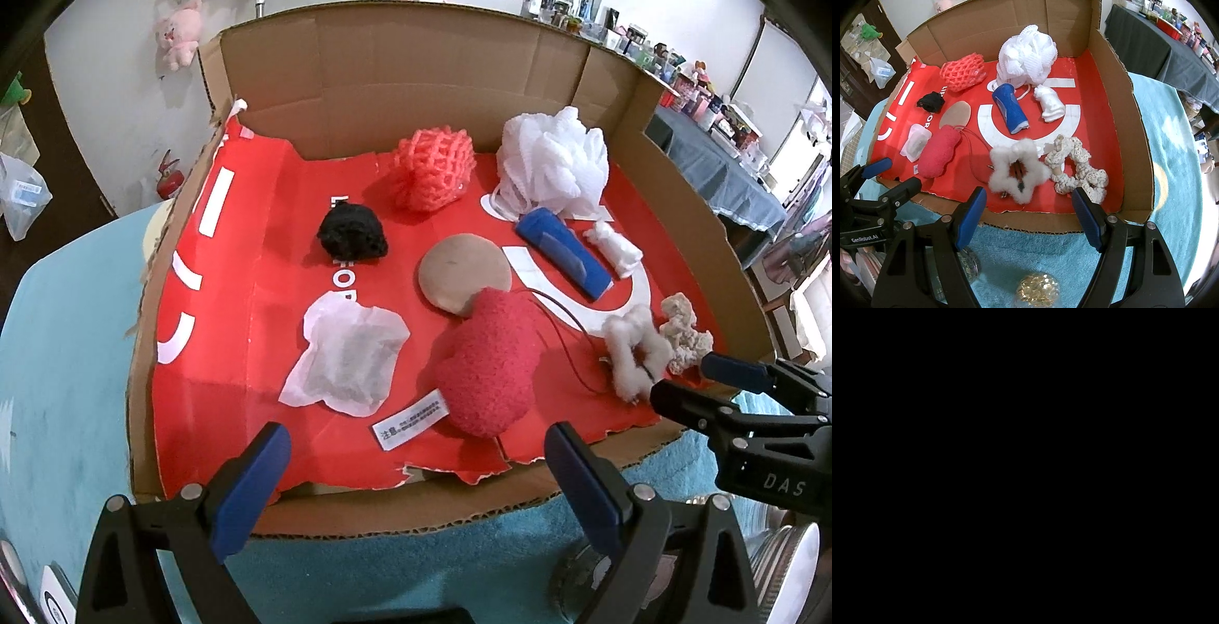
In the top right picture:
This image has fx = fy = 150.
Input: Determine whether the white fluffy star scrunchie at x=1017, y=169 or the blue roll at x=1009, y=108 is closer to the camera.
[A] the blue roll
[B] the white fluffy star scrunchie
Output: B
Input: For a two-finger grasp, how wide is the blue roll at x=1009, y=108?
[A] 0.025 meters
[B] 0.006 meters
[C] 0.012 meters
[D] 0.053 meters
Output: A
